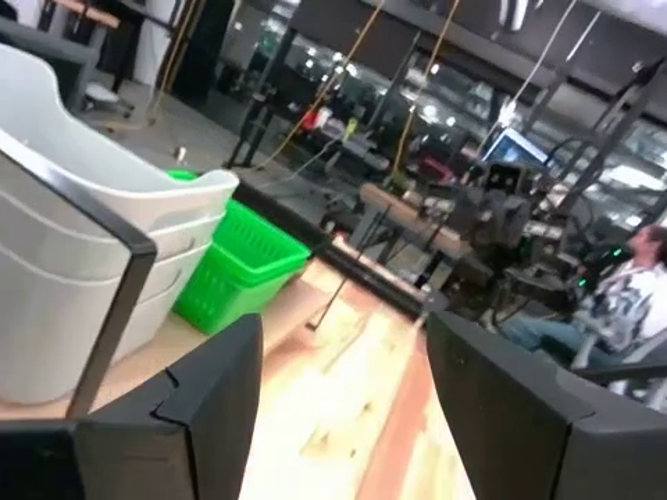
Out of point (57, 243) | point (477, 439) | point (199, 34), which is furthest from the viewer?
point (199, 34)

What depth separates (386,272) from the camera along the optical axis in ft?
3.15

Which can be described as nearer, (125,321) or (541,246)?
(125,321)

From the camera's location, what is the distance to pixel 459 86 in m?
5.04

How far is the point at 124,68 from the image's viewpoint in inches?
176.01

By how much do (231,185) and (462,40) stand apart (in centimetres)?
545.6

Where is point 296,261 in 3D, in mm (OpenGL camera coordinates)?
(-33, -10, -393)

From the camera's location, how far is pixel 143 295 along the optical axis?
0.25 metres

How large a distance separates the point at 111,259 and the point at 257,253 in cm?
24.3

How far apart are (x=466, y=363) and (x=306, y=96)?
202.81 inches

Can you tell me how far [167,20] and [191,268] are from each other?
5022 mm

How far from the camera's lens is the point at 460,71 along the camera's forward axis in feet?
16.50

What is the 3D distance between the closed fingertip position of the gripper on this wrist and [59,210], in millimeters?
129

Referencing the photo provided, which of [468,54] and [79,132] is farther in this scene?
[468,54]

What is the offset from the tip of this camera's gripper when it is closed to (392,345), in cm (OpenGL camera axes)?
(8.0, -11.6, -53.8)

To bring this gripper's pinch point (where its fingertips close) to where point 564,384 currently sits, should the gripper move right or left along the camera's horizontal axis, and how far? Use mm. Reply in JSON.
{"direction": "right", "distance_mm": 32}

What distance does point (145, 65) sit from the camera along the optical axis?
464.0 centimetres

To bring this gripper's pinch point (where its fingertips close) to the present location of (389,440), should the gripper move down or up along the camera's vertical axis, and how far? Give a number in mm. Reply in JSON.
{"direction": "down", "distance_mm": 165}

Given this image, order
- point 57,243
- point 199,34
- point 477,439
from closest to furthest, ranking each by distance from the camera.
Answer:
point 477,439 → point 57,243 → point 199,34

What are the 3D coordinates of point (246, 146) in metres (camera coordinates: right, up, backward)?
(-0.998, 1.180, -5.095)

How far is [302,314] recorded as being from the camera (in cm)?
47.4

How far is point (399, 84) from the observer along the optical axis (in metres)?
5.03

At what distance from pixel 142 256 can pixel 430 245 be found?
2026 mm

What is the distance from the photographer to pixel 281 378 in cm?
43.3

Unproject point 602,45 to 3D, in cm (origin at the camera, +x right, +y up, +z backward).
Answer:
(282.2, 215.9, -492.0)

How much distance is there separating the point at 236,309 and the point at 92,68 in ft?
12.72
